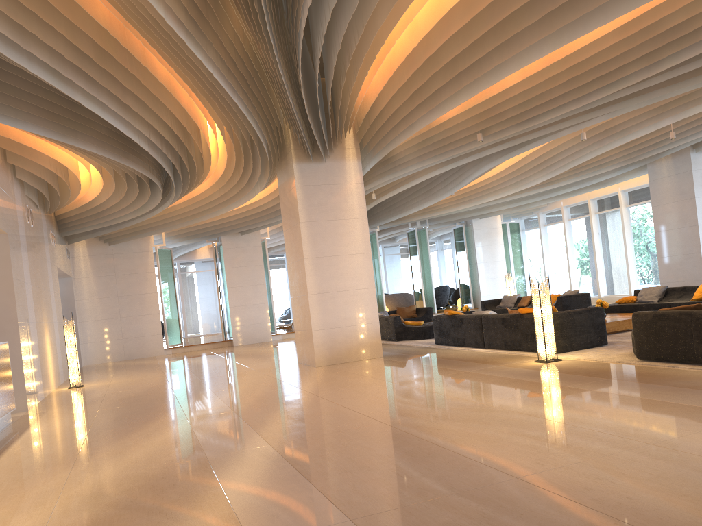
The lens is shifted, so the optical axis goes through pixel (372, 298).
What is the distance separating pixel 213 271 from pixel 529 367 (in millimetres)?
21188

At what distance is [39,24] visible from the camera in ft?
17.4

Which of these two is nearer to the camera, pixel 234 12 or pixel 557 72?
pixel 234 12

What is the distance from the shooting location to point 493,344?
989cm

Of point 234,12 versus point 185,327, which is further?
point 185,327

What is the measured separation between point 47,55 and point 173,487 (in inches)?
166

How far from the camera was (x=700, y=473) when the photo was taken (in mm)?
3168

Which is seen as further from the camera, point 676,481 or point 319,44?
point 319,44

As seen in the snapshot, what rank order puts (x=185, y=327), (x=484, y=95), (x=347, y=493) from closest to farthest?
(x=347, y=493), (x=484, y=95), (x=185, y=327)

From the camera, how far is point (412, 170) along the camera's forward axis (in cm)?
1208

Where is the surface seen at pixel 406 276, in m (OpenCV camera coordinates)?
(1.69, -1.07, 30.03)

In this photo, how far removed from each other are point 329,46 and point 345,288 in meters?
4.57

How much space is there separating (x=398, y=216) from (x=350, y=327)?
9.64m

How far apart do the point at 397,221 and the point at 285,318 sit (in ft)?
29.3

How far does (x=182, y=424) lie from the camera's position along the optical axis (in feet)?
20.8

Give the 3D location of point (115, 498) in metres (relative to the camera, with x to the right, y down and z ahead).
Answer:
(-1.65, 1.29, 3.92)

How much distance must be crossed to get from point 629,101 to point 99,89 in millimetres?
7269

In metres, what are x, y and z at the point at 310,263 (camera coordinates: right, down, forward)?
(-1.06, -0.60, 10.43)

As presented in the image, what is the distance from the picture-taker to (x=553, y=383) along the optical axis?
6265 millimetres

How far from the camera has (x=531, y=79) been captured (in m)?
8.69

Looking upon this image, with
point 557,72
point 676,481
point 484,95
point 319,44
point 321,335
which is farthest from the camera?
point 321,335

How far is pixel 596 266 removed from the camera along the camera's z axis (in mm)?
20327

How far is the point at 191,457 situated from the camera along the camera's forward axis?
15.8 ft
